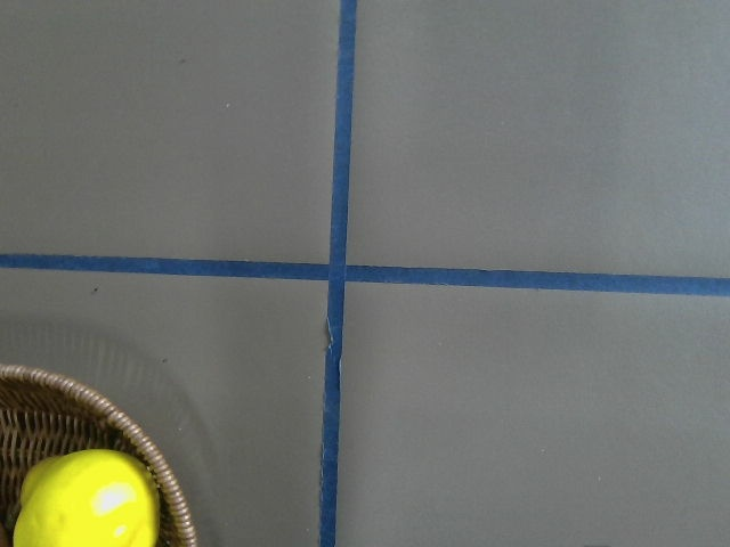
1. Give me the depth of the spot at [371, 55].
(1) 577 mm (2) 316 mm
2
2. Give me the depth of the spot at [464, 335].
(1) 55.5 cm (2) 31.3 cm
2
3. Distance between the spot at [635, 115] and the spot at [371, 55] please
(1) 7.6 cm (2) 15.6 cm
2
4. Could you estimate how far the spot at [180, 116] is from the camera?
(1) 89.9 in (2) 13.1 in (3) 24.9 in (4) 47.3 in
2
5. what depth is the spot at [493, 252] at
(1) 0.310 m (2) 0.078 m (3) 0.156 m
1
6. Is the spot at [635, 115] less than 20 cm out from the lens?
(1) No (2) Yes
1
